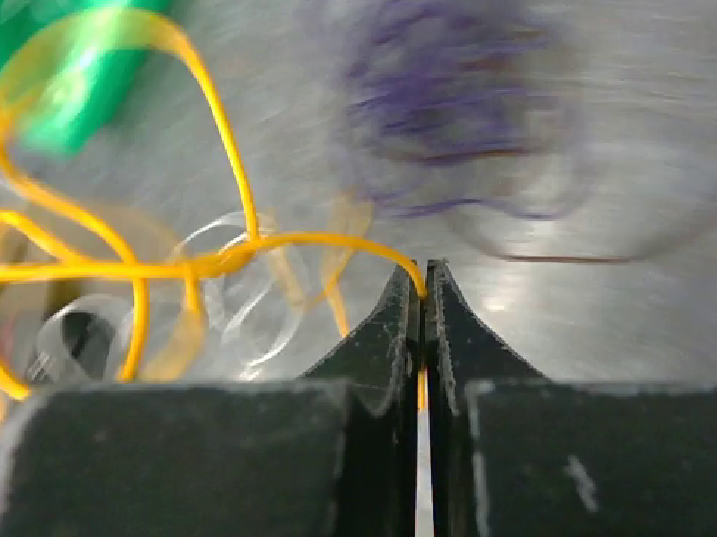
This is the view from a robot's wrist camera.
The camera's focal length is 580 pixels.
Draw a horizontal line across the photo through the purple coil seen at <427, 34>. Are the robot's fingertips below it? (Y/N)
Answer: Y.
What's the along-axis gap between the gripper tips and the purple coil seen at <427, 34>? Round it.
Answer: 6 in.
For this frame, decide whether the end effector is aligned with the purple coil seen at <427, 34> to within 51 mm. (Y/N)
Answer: Y.
